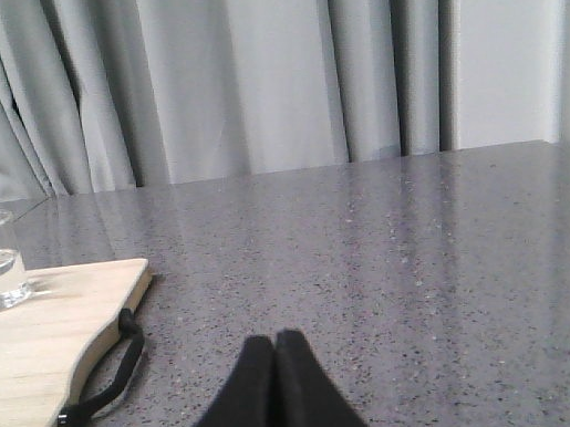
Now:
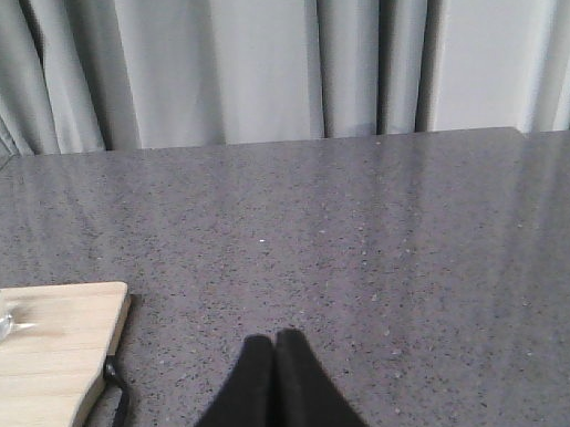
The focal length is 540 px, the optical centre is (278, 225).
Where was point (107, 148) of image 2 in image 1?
[138, 185]
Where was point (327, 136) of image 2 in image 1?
[351, 161]
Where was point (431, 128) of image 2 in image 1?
[456, 147]
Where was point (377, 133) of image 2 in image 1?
[402, 155]
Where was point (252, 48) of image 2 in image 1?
[273, 79]
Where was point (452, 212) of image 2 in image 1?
[483, 198]
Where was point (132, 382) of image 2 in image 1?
[148, 334]
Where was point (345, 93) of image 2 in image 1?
[366, 117]
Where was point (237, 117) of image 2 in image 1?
[262, 149]
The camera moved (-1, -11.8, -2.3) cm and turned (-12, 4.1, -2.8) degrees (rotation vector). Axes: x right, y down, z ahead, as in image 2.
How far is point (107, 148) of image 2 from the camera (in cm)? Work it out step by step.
Same point in image 1: (138, 185)
Lens distortion: small
Corrected for the turn = (138, 185) rotated by (12, -4.1, 2.8) degrees = (94, 57)
Shift in y = 57 - 148 = -91 px
Pixels from centre = 57 - 225 = -168 px
Depth = (focal length × move down - pixels from centre × move ahead) / shift = (540 × (-11.8) - (-168) × (-2.3)) / (-91) = (-6372 - 386.4) / (-91) = -6758.4 / (-91) = 74.3 cm
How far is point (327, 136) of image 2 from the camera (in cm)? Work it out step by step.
Same point in image 1: (351, 161)
Lens distortion: small
Corrected for the turn = (351, 161) rotated by (12, -4.1, 2.8) degrees = (320, 45)
Shift in y = 45 - 136 = -91 px
Pixels from centre = 45 - 225 = -180 px
Depth = (focal length × move down - pixels from centre × move ahead) / shift = (540 × (-11.8) - (-180) × (-2.3)) / (-91) = (-6372 - 414) / (-91) = -6786 / (-91) = 74.6 cm
